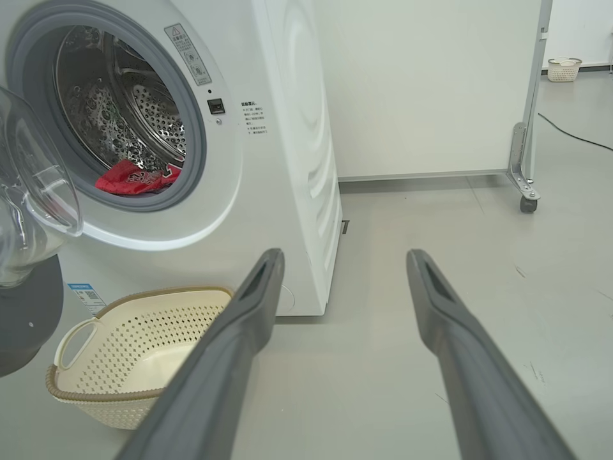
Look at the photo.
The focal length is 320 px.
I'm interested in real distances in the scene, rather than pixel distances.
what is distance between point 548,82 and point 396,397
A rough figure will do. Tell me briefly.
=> Approximately 280 cm.
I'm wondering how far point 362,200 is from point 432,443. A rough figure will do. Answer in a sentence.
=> They're about 86 cm apart.
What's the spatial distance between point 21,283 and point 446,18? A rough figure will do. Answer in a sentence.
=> That's roughly 102 cm.
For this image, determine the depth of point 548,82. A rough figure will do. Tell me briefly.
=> Around 225 cm.
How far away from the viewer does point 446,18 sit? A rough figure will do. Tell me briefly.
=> 81 cm.
